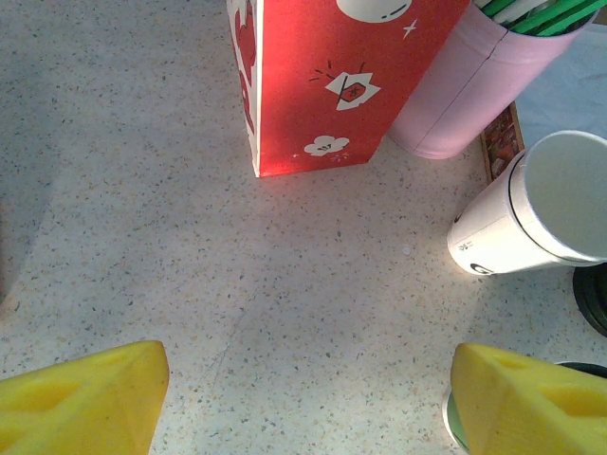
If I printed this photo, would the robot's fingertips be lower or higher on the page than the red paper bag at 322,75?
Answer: Lower.
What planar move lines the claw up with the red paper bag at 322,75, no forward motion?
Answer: Right by 0.7 cm, up by 5.4 cm.
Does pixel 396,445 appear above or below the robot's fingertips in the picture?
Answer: Below.
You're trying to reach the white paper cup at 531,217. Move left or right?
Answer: Right.
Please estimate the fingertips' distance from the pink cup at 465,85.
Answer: 25.6 cm.
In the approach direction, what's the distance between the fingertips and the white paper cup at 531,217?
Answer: 13.4 cm.
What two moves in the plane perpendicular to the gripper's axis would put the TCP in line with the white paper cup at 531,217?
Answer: Right by 13.3 cm, down by 2.2 cm.
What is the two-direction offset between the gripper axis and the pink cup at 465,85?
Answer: Right by 11.5 cm, up by 4.3 cm.
